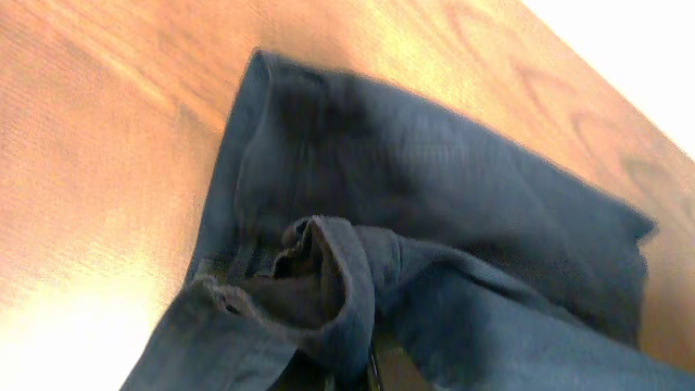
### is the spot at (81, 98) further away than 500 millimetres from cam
Nope

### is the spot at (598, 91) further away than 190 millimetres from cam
Yep

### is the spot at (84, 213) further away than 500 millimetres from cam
Nope

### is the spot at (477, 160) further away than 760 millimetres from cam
Nope

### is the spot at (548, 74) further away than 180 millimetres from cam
Yep

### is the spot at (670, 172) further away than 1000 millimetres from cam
Nope

